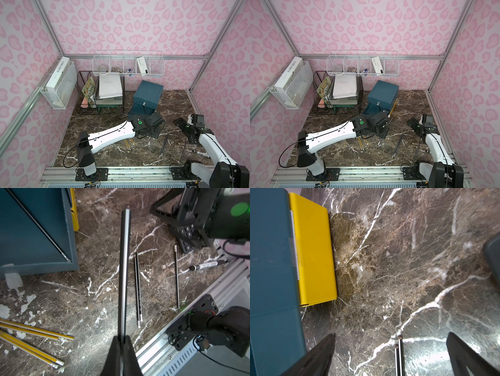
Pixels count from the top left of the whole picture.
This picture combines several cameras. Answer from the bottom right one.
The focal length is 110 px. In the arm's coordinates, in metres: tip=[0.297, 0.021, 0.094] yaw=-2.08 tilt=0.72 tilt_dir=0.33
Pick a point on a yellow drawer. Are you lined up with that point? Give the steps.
Yellow drawer: pixel (313, 246)
Where the gripper would land if lowered straight down: (420, 313)
Gap right in the image ≈ -0.205 m
Gap up in the image ≈ 0.107 m
Image right, in the arm's axes = (cos(yaw), sin(yaw)) = (cos(-2.08), sin(-2.08)) = (-0.487, -0.873)
Image up, in the arm's axes = (-sin(yaw), cos(yaw)) = (0.873, -0.487)
Move = gap right · image right + gap up · image up = -0.205 · (-0.487, -0.873) + 0.107 · (0.873, -0.487) = (0.193, 0.127) m
New position = tip + move = (0.297, 0.021) + (0.193, 0.127) = (0.490, 0.148) m
Distance to move = √(0.193² + 0.127²) = 0.231 m
Lined up (within 0.02 m)? 0.231 ≥ 0.02, so no
